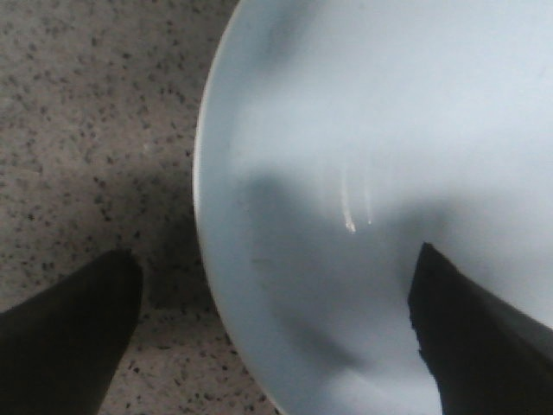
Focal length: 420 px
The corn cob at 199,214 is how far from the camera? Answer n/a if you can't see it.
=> n/a
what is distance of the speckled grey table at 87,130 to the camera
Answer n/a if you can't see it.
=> 0.129 metres
